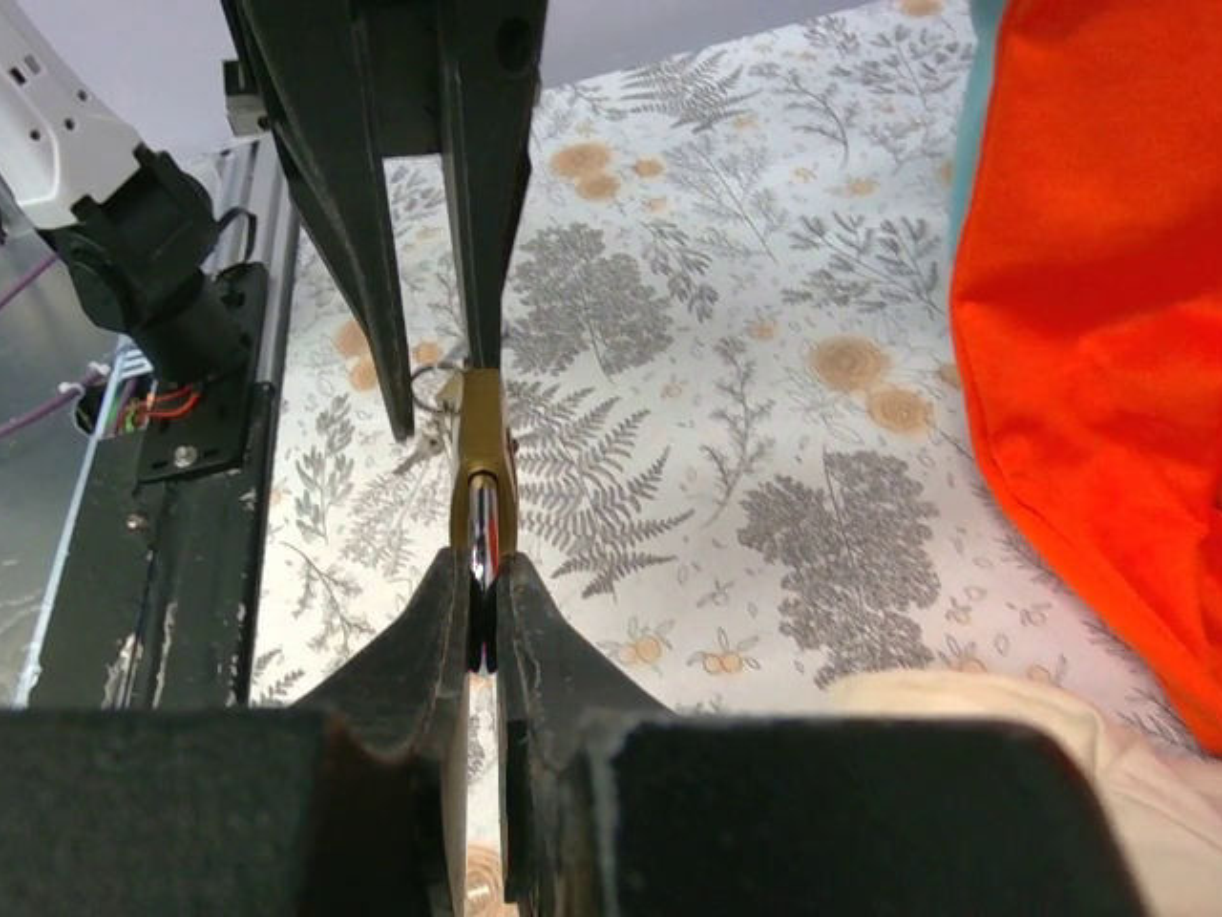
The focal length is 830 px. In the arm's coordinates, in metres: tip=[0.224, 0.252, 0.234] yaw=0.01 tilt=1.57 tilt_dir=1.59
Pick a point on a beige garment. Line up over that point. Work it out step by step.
Beige garment: at (1200, 812)
Spot straight below the gripper: (486, 569)
Offset right in the picture ~ 0.165 m
Offset up in the picture ~ -0.010 m
Picture right, in the arm's axes = (cos(yaw), sin(yaw)) = (cos(0.01), sin(0.01)) = (1.000, 0.010)
Picture up, in the arm's axes = (-sin(yaw), cos(yaw)) = (-0.010, 1.000)
Move = offset right * picture right + offset up * picture up = 0.165 * (1.000, 0.010) + (-0.010) * (-0.010, 1.000) = (0.165, -0.008) m
Goal = tip + move = (0.224, 0.252) + (0.165, -0.008) = (0.389, 0.244) m
Length of the move = sqrt(0.165**2 + (-0.008)**2) = 0.165 m
Already lined up (within 0.02 m)? 0.165 >= 0.02, so no
